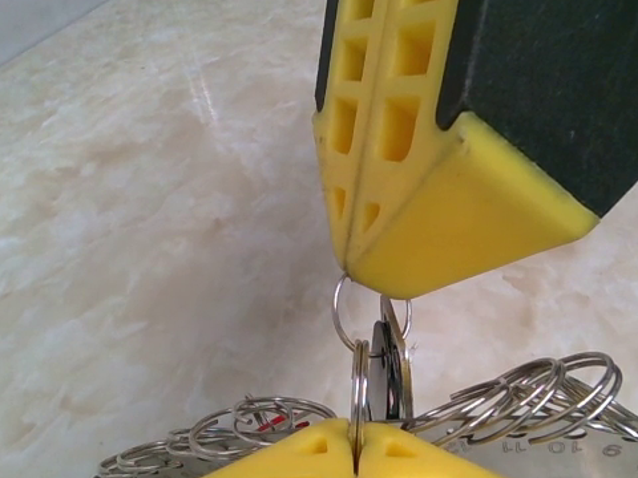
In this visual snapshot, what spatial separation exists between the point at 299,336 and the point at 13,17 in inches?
21.34

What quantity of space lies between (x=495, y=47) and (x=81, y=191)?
14.59 inches

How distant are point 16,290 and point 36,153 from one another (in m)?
0.15

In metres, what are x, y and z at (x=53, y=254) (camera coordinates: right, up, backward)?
(-0.167, -0.010, -0.340)

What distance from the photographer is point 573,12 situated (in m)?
0.07

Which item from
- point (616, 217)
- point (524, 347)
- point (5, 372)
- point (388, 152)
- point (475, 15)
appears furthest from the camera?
point (616, 217)

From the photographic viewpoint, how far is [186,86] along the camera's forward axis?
47.9 centimetres

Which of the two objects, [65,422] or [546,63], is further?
[65,422]

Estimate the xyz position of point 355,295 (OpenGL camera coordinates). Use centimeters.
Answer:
(2.0, -3.1, -28.5)

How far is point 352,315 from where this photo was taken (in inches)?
10.87

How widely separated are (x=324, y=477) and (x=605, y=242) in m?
0.28

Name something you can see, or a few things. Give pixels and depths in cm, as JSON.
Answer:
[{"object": "flat silvery strip", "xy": [628, 462], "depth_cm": 11.7}]

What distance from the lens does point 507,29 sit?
66mm

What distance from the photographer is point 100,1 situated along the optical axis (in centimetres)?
68.2

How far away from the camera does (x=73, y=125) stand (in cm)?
45.3

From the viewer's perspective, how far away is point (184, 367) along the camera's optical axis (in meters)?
0.27

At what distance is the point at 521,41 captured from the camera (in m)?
0.07

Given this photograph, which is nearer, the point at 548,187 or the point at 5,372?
the point at 548,187
